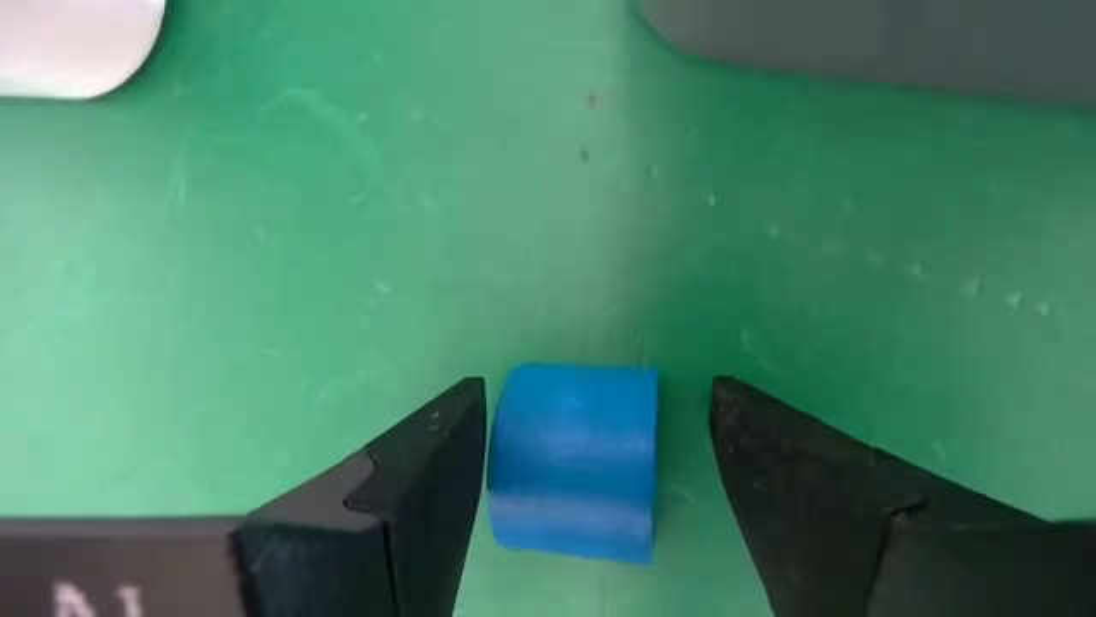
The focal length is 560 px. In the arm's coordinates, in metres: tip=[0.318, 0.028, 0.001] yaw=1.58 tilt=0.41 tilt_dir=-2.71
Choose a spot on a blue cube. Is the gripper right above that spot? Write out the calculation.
Blue cube: at (574, 461)
Spot straight below the gripper: (603, 411)
Gap right in the picture ≈ -0.003 m
Gap up in the picture ≈ -0.006 m
Picture right, in the arm's axes = (cos(yaw), sin(yaw)) = (cos(1.58), sin(1.58)) = (-0.009, 1.000)
Picture up, in the arm's axes = (-sin(yaw), cos(yaw)) = (-1.000, -0.009)
Move = gap right × picture right + gap up × picture up = -0.003 × (-0.009, 1.000) + (-0.006) × (-1.000, -0.009) = (0.006, -0.003) m
Target = tip + move = (0.318, 0.028) + (0.006, -0.003) = (0.324, 0.025) m
Length of the move = √(0.006² + (-0.003)²) = 0.007 m
Lined up (within 0.02 m)? 0.007 < 0.02, so yes
